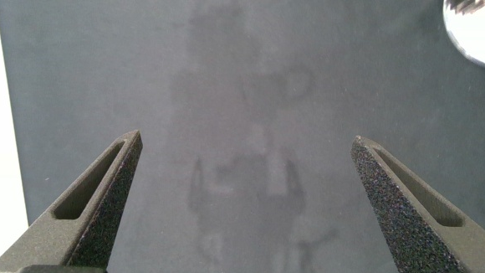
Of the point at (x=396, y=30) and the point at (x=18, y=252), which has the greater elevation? The point at (x=18, y=252) is higher.
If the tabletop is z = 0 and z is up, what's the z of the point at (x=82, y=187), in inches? It's 9.1 inches up.
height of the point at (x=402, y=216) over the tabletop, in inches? Its height is 9.0 inches.
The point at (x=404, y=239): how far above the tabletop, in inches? Its height is 9.0 inches.
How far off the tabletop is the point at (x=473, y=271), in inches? It's 9.9 inches up.
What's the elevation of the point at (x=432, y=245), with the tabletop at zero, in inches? Its height is 9.5 inches.
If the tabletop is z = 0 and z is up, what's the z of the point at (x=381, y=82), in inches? Its height is 0.0 inches.
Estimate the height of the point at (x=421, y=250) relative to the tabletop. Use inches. It's 9.3 inches up.
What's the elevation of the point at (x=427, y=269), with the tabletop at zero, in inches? Its height is 9.4 inches.
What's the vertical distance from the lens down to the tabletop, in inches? The camera is at 12.5 inches.
